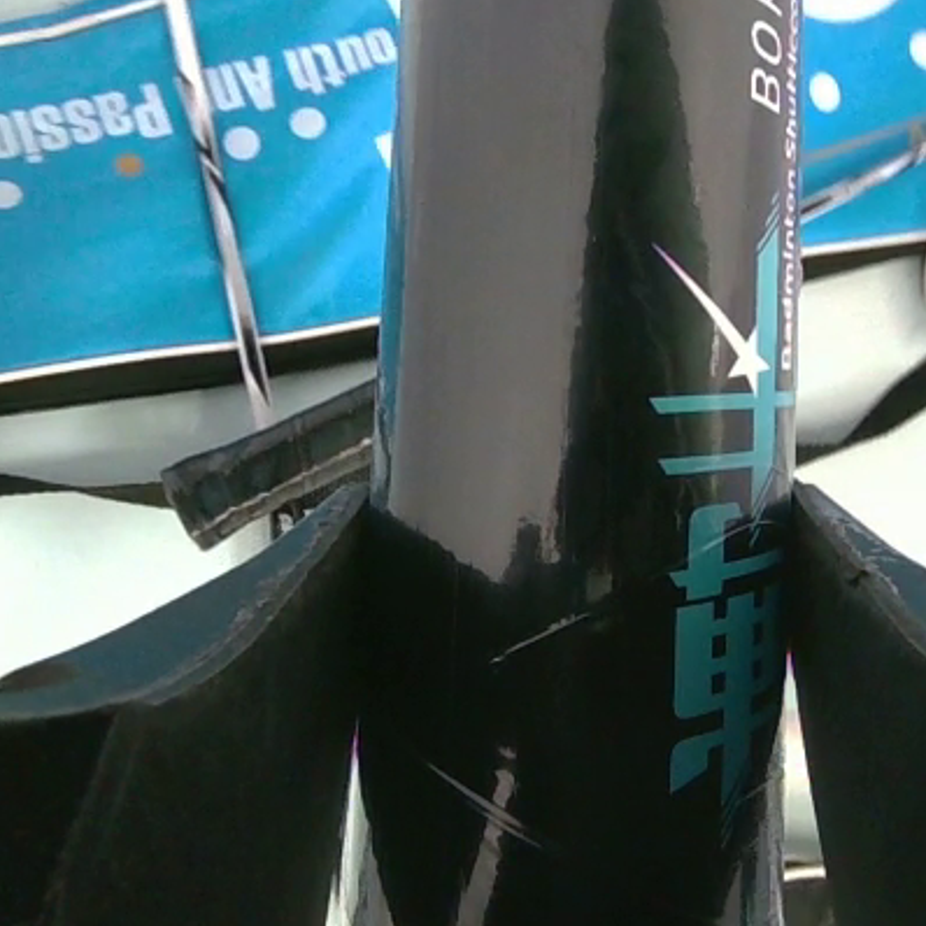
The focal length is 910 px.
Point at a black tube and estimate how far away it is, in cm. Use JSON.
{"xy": [573, 768], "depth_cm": 11.2}
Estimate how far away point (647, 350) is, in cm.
11.4
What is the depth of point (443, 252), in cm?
11.9
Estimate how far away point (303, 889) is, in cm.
9.9
